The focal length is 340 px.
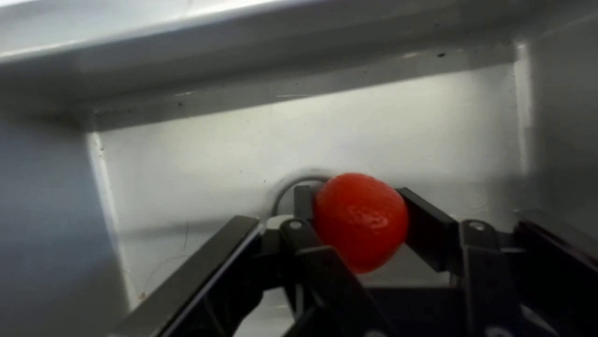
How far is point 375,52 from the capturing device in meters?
0.155

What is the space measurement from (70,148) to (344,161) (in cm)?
13.1

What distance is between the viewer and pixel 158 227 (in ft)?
0.583

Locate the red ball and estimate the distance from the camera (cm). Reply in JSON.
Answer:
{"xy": [359, 222], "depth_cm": 13.3}

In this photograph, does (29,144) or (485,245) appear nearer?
(485,245)

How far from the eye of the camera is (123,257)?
0.596ft

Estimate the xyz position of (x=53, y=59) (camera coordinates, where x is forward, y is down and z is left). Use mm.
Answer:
(114, -36, 81)

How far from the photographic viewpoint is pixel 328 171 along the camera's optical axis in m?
0.168

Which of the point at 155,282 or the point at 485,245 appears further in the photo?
the point at 155,282

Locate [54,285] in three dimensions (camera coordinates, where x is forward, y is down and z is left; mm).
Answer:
(145, 49, 104)

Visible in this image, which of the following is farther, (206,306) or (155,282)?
(155,282)

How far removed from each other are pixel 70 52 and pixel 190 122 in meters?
0.064

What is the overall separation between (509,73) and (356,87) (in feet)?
0.224

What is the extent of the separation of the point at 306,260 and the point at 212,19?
0.250ft

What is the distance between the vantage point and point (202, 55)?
5.19 inches

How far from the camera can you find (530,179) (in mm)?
159

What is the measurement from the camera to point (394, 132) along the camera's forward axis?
0.162 meters

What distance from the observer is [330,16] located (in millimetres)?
114
